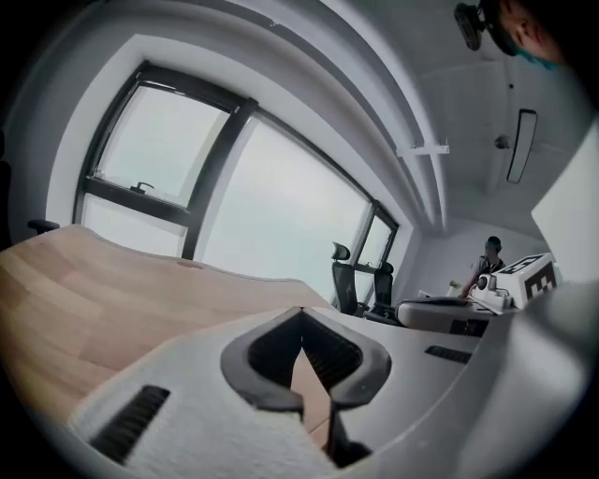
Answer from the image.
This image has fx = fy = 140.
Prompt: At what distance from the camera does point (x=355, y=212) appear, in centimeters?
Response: ~160.2 centimeters

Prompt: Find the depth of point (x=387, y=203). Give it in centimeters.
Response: ~157.9 centimeters

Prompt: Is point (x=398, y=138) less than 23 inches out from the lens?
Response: no

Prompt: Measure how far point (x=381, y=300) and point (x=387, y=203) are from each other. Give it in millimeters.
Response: ~1236 millimeters

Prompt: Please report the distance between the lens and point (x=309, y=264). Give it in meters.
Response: ~1.417 meters

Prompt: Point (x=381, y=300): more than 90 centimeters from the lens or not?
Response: yes

